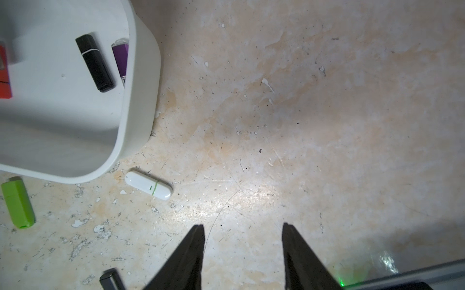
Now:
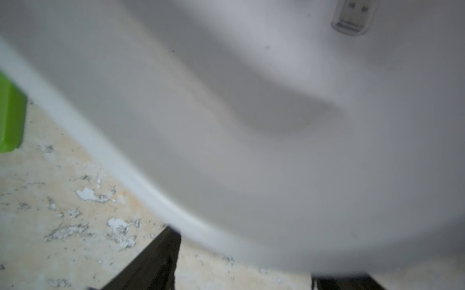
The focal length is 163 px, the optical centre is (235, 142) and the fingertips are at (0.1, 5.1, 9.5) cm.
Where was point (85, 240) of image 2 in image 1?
[88, 247]
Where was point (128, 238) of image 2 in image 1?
[107, 232]
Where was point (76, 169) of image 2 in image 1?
[66, 214]
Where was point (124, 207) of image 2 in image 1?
[97, 218]
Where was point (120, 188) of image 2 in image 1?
[90, 210]
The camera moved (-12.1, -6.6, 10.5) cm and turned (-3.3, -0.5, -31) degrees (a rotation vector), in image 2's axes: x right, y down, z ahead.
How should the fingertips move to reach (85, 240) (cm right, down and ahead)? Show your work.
Match in image 1: (88, 247)
Lens distortion: small
Without the rotation = (88, 247) rotated by (3.3, 0.5, 31) degrees = (64, 147)
Parallax in y = 147 - 240 = -93 px
Pixels from centre = 147 - 142 = 5 px
Depth = (focal length * move down - pixels from centre * move ahead) / parallax = (163 * (-6.6) - 5 * 10.5) / (-93) = (-1075.8 - 52.5) / (-93) = -1128.3 / (-93) = 12.1 cm
Right of the camera ~ -11.2 cm
Down from the camera ~ 6.8 cm
Offset = (right, down, depth) - fingertips = (-11.2, 6.8, 12.1) - (0.1, 5.1, 9.5) = (-11.3, 1.7, 2.6) cm
Between the fingers? no
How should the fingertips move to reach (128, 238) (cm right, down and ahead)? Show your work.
Match in image 1: (107, 232)
Lens distortion: small
Without the rotation = (107, 232) rotated by (3.3, 0.5, 31) degrees = (86, 144)
Parallax in y = 144 - 238 = -94 px
Pixels from centre = 144 - 142 = 2 px
Depth = (focal length * move down - pixels from centre * move ahead) / parallax = (163 * (-6.6) - 2 * 10.5) / (-94) = (-1075.8 - 21) / (-94) = -1096.8 / (-94) = 11.7 cm
Right of the camera ~ -7.7 cm
Down from the camera ~ 6.5 cm
Offset = (right, down, depth) - fingertips = (-7.7, 6.5, 11.7) - (0.1, 5.1, 9.5) = (-7.8, 1.4, 2.2) cm
Between the fingers? no
